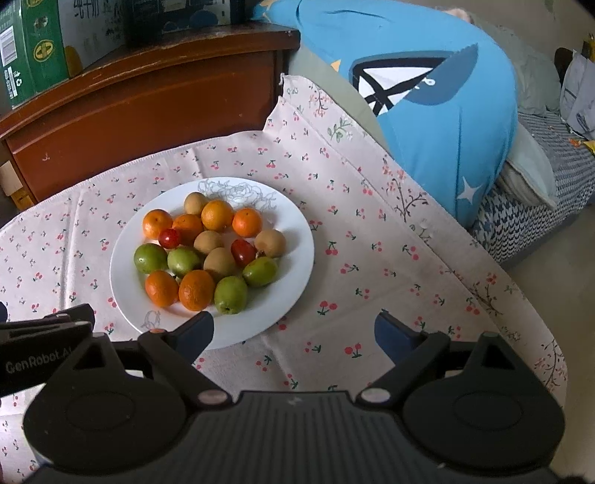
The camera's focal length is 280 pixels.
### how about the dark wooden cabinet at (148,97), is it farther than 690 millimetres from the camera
No.

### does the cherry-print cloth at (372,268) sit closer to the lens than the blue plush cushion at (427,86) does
No.

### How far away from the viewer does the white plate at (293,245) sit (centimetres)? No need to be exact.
26

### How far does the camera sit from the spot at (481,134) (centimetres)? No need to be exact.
15

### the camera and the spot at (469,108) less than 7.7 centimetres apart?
No.

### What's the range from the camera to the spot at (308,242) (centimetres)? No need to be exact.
26

